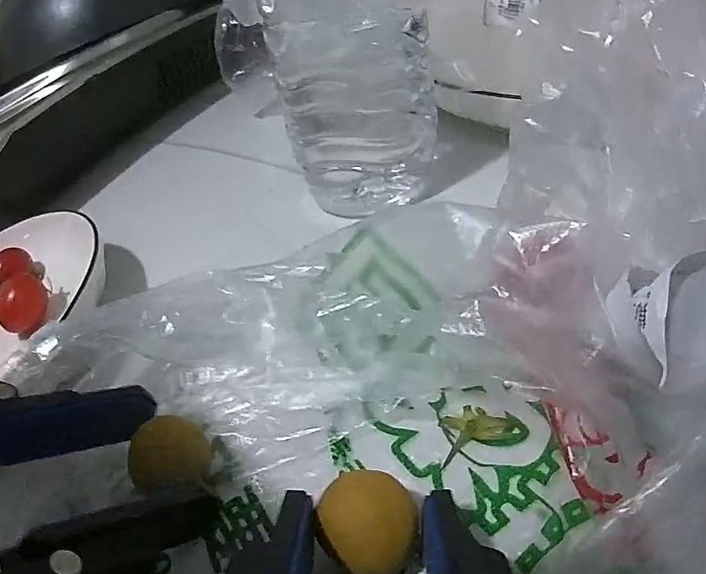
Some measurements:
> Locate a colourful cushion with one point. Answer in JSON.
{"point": null}
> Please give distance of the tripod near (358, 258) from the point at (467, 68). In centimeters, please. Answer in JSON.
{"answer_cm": null}
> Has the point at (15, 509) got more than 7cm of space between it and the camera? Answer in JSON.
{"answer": true}
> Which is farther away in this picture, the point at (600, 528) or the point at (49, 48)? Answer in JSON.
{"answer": "point at (49, 48)"}
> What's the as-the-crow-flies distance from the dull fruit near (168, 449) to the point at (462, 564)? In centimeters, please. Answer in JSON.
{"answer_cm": 8.8}
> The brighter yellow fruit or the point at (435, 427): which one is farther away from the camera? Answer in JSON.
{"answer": "point at (435, 427)"}
